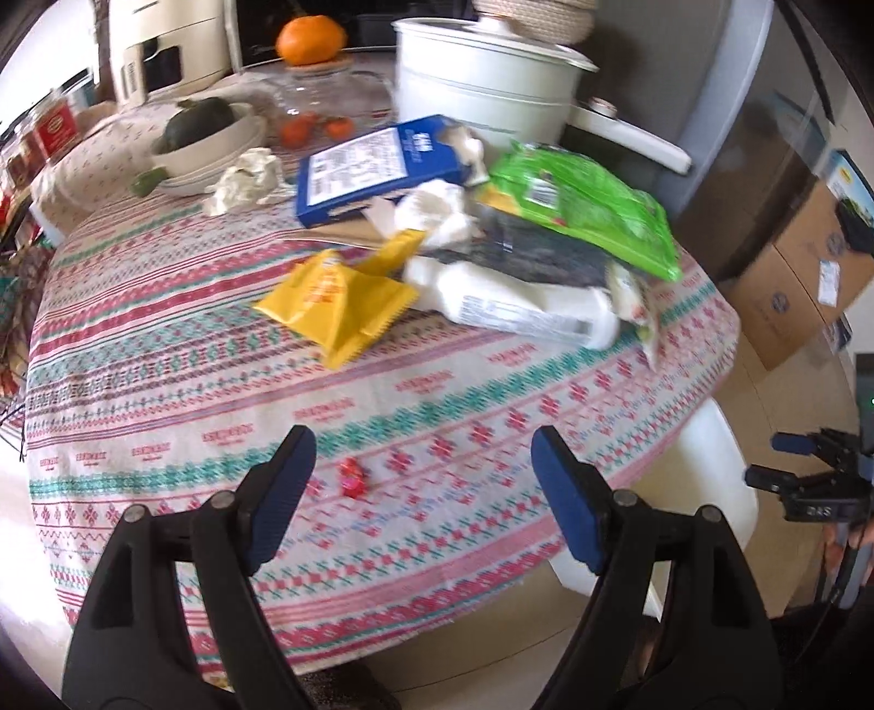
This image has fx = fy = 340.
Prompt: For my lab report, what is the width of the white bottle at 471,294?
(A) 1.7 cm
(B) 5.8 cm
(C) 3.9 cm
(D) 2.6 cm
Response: C

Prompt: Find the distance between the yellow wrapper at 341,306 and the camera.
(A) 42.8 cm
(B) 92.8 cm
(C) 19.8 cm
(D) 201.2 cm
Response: C

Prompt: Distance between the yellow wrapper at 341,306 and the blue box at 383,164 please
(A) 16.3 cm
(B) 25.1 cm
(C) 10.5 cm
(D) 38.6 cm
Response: A

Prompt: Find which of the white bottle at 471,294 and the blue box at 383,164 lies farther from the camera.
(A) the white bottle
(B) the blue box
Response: B

